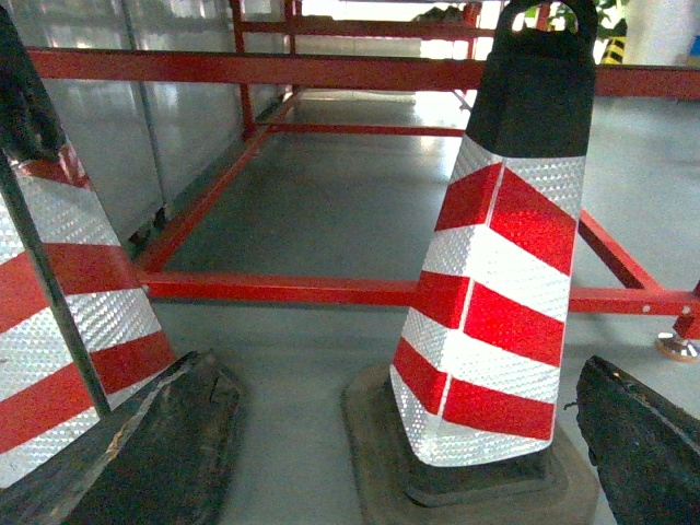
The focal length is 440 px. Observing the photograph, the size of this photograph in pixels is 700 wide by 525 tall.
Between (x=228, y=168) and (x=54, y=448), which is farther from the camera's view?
(x=228, y=168)

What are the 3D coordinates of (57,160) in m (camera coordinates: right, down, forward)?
(-0.298, -0.111, 0.431)

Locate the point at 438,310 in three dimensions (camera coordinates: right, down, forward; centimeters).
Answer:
(9.7, 4.7, 56.2)

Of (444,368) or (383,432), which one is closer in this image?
(444,368)

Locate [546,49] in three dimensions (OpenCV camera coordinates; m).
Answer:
(0.174, -0.212, 0.417)

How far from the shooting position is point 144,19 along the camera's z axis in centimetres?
114.7

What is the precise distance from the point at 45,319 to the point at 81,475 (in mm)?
478

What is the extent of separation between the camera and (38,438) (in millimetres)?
502

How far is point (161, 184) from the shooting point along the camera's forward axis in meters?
1.28

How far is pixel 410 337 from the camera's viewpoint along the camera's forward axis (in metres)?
0.65

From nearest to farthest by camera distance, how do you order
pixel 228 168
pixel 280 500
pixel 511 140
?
pixel 511 140
pixel 280 500
pixel 228 168

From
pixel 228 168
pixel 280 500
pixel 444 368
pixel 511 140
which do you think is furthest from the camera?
pixel 228 168

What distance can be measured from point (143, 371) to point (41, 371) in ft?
0.40

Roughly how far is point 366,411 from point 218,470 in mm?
256

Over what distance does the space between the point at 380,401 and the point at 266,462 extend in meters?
0.21

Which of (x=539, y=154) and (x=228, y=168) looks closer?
(x=539, y=154)

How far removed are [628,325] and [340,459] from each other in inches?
29.73

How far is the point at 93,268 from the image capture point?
1.601ft

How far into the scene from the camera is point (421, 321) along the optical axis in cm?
61.2

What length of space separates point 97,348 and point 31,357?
60 millimetres

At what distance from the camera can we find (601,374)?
0.304 ft

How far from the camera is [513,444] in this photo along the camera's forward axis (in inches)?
23.82

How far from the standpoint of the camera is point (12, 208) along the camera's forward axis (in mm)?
396
